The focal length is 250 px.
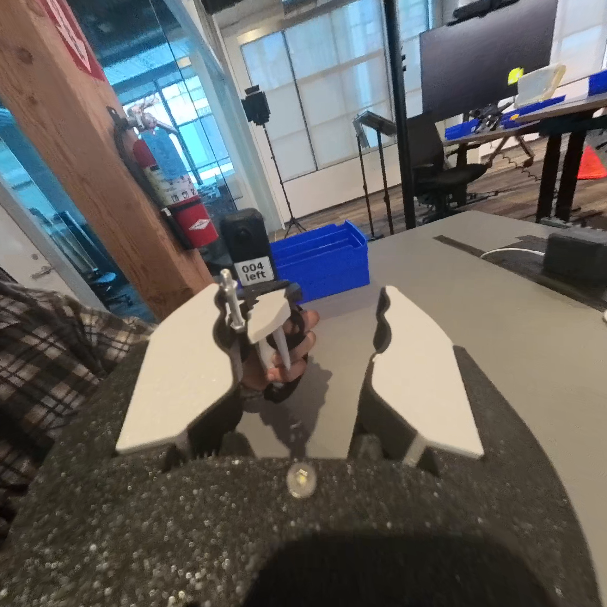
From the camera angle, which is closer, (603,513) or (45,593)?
(45,593)

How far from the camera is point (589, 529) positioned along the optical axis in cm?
17.5

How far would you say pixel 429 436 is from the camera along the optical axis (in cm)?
6.1

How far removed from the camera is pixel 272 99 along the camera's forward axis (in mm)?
4237

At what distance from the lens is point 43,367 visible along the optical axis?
307mm

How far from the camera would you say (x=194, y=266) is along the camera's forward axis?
2.768ft

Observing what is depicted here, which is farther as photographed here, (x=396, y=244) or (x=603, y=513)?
(x=396, y=244)

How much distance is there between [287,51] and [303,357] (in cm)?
546.6

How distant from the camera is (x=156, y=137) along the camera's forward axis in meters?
0.644

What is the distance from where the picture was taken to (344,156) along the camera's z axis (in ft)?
15.519

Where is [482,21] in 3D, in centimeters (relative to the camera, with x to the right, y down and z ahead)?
(214.2, -337.5, 304.6)

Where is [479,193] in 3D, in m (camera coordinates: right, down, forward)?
(2.150, -1.345, 3.118)

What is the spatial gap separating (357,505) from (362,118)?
2204mm

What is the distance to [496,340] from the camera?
1.089ft

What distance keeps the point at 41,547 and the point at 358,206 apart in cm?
495.3

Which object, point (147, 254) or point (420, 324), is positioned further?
point (147, 254)

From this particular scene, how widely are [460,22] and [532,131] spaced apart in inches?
98.13

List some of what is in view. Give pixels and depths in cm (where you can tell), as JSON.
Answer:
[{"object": "grey table", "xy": [460, 295], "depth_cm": 43.3}, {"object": "red fire extinguisher", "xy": [174, 184], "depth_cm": 69.2}, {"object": "wooden post", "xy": [65, 148], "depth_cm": 60.7}, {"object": "blue plastic bin", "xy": [321, 259], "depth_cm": 50.8}, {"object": "bolt", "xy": [231, 303]}]
